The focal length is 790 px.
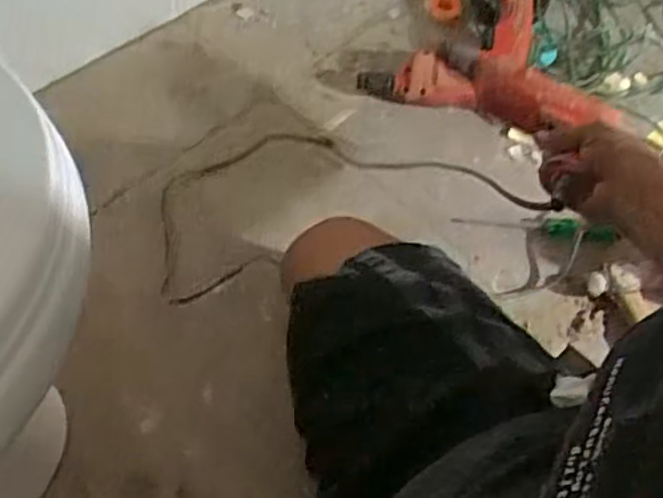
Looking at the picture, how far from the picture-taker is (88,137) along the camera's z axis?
979 mm

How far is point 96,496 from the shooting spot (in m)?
0.78

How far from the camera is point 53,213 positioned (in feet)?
1.64

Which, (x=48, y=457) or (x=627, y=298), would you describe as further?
(x=627, y=298)

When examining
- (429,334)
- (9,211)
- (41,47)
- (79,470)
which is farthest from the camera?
(41,47)

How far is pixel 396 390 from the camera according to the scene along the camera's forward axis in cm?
62.9

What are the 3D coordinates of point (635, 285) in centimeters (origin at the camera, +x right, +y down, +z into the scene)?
(35.5, 4.3, 92.0)

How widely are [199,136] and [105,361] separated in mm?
342

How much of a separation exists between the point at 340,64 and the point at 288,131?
16.8cm

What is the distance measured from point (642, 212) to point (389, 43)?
1.932 feet

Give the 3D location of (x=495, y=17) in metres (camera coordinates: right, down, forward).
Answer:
(0.226, -0.318, 1.077)

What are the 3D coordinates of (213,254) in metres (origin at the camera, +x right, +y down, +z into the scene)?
(-0.142, 0.007, 0.945)

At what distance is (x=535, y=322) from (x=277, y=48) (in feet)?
1.70

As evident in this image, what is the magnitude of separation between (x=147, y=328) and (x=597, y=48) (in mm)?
738

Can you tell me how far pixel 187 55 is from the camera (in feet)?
3.52

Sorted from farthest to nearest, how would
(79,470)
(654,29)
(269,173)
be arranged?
(654,29)
(269,173)
(79,470)

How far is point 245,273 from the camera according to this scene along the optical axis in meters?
0.88

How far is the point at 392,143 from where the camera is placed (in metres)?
1.03

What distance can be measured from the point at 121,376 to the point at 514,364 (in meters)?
0.41

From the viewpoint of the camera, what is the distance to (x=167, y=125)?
101.5 centimetres

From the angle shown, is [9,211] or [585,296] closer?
[9,211]

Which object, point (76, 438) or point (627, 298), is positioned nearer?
point (76, 438)

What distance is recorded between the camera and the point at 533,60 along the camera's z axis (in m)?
1.11
